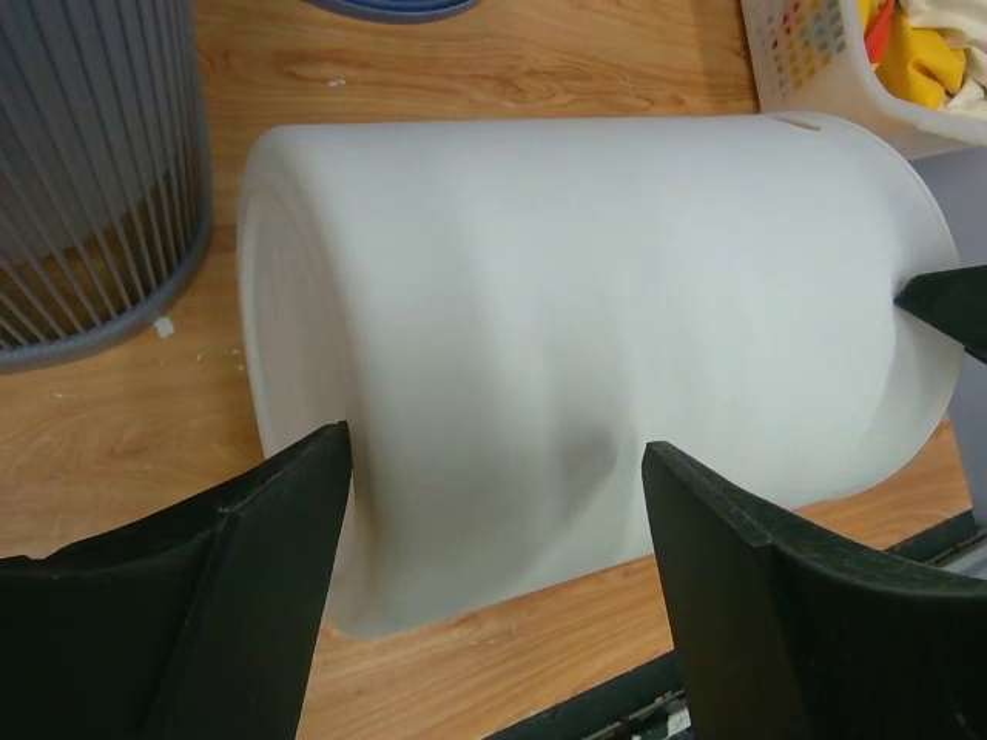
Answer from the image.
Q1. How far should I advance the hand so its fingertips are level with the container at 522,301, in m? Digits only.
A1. 0.026

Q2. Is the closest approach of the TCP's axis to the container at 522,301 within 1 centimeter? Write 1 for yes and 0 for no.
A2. 0

